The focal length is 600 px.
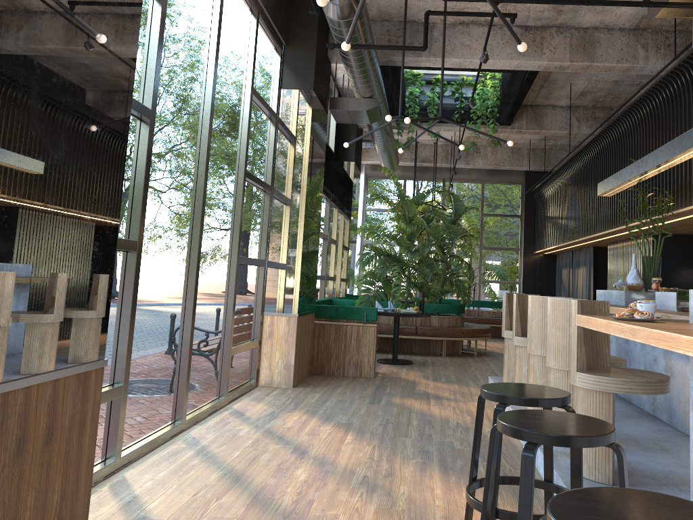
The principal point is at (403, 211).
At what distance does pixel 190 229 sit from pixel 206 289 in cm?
64

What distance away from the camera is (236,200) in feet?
18.4

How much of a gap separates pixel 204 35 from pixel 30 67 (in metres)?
2.79

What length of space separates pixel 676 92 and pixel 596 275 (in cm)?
545

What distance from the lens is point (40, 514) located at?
85.9 inches

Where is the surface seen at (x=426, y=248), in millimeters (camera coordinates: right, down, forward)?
(402, 635, 10528)

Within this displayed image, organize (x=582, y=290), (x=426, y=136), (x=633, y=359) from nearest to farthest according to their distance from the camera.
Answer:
1. (x=633, y=359)
2. (x=582, y=290)
3. (x=426, y=136)

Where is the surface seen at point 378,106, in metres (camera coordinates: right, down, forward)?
(-0.33, -1.36, 7.79)

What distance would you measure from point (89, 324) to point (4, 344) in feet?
1.63

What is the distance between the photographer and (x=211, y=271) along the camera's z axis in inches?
199

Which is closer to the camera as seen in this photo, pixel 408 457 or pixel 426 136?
pixel 408 457

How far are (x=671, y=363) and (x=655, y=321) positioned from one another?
8.09ft

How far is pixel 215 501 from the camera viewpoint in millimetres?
3103

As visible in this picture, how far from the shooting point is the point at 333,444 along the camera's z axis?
4.28 metres

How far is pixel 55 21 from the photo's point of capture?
2143 millimetres

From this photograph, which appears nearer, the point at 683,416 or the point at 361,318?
the point at 683,416

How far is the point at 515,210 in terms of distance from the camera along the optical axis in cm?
1479

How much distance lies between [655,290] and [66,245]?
16.4ft

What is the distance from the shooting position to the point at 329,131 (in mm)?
10122

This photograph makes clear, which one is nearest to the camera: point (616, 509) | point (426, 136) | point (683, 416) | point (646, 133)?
point (616, 509)

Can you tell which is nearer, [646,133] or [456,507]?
[456,507]

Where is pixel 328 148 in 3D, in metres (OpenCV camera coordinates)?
(-1.21, -1.02, 9.68)

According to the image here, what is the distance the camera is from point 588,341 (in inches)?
145
